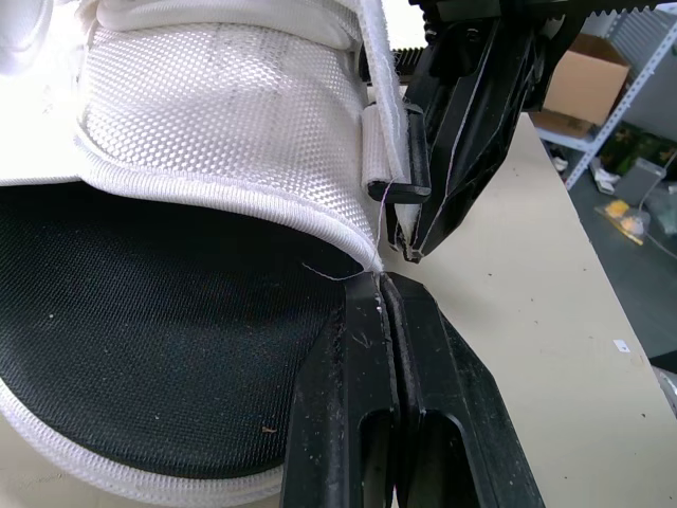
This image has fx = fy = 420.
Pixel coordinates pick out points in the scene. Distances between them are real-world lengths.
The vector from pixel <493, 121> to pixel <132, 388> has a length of 11.0 cm.
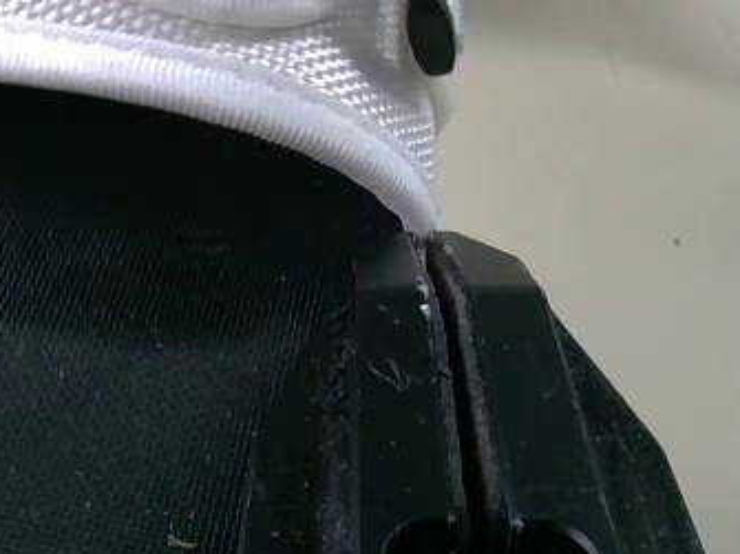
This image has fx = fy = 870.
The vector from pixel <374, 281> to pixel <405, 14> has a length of 3.3 cm.
